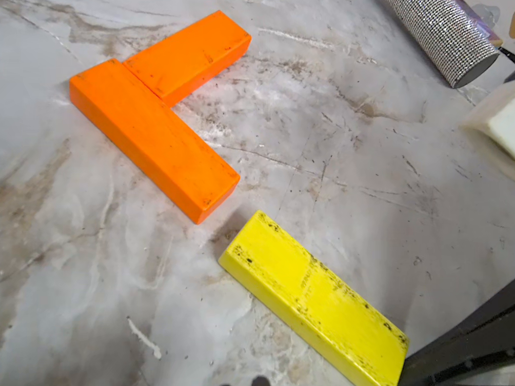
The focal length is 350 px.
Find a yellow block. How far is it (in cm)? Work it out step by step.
Position in the image: (347, 331)
Opposite edges: (237, 235), (399, 376)
Size in the image = √((399 - 237)² + (376 - 235)²) = 215 px
Physical size ≈ 8.9 cm
Depth = focal length × physical size / size in the image = 350 × 8.9 / 215 = 14.5 cm
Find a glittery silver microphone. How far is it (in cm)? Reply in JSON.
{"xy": [447, 32], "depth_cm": 30.1}
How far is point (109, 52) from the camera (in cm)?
19.8
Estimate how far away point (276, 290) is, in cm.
14.7
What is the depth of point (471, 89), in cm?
33.0
